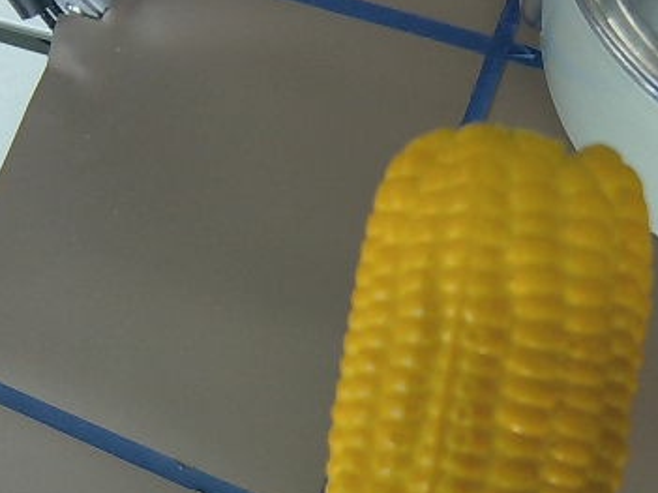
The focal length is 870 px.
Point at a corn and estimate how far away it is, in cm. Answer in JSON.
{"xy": [501, 304], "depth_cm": 13.4}
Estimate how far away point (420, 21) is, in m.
0.432
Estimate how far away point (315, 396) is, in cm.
40.5
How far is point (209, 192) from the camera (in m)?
0.440
